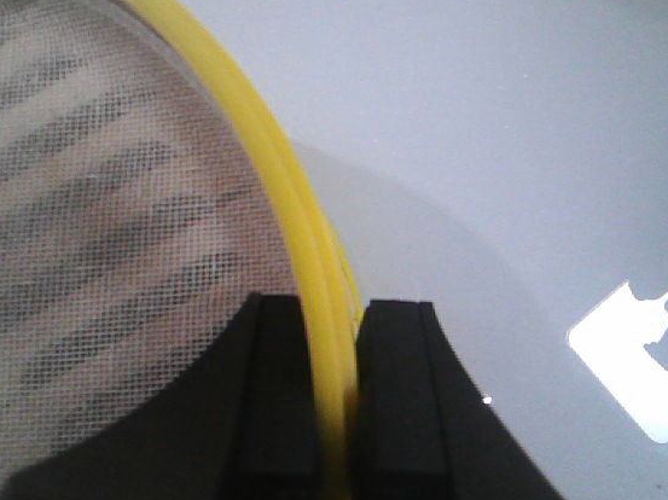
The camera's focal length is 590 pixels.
Operator: Find the real distance, not the image one, between the surface at <209, 447> and the surface at <605, 285>.
A. 0.182m
B. 0.116m
Robot: A. 0.182m
Operator: Depth comparison between the surface at <453, 308> and the surface at <102, 490>: which is farther?
A. the surface at <453, 308>
B. the surface at <102, 490>
Robot: A. the surface at <453, 308>
Operator: Which is further into the scene, the surface at <209, 447> or the surface at <632, 455>?
A. the surface at <209, 447>
B. the surface at <632, 455>
Robot: B. the surface at <632, 455>
Operator: What depth does the camera see the surface at <106, 470> at?
A. 0.032m
B. 0.015m
C. 0.069m
D. 0.007m
Robot: C. 0.069m
